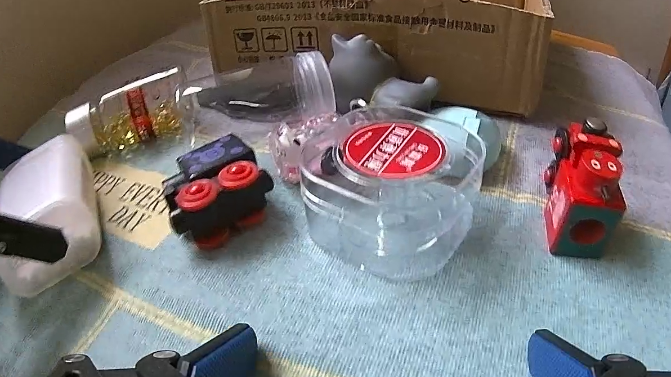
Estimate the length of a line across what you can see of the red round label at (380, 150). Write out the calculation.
Real size ≈ 4.4 cm
Endpoints: (343, 150), (445, 150)
Size in pixels = 445 − 343 = 102 px
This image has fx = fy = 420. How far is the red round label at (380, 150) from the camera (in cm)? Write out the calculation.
Distance from the camera = focal length × real size ÷ size in pixels = 420 × 4.4 ÷ 102 = 18.1 cm
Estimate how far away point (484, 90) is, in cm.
26.5
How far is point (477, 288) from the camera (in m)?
0.176
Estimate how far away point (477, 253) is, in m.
0.190
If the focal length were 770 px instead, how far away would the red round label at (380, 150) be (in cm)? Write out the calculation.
Distance from the camera = focal length × real size ÷ size in pixels = 770 × 4.4 ÷ 102 = 33.2 cm
